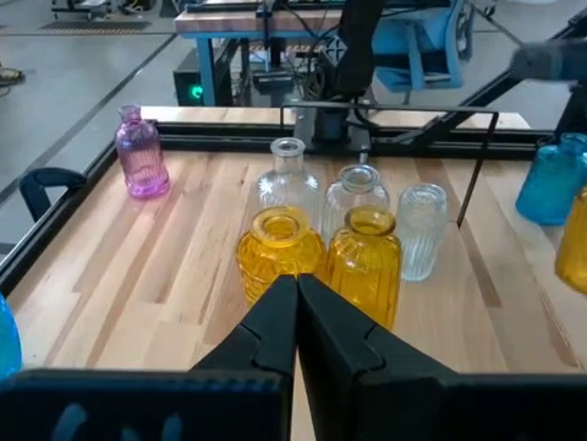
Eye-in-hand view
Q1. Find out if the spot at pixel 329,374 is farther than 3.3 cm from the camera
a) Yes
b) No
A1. a) Yes

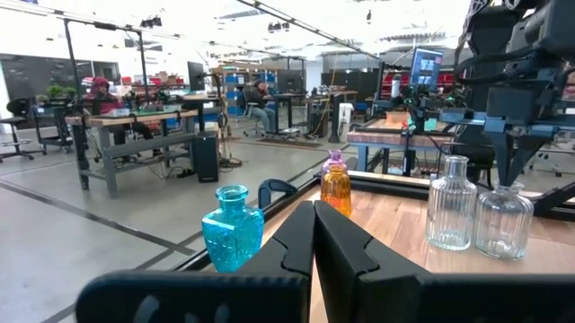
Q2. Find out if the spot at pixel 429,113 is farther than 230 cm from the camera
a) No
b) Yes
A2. a) No

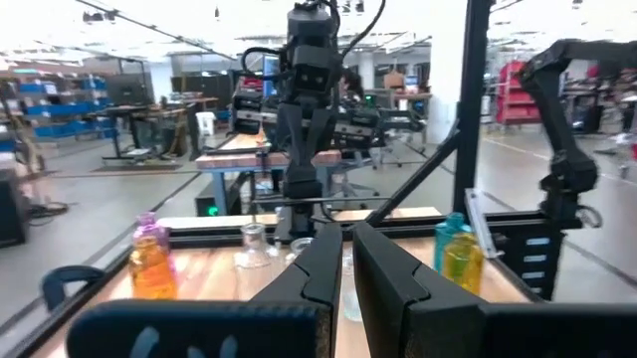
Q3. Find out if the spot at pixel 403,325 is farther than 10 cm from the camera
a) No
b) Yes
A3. a) No

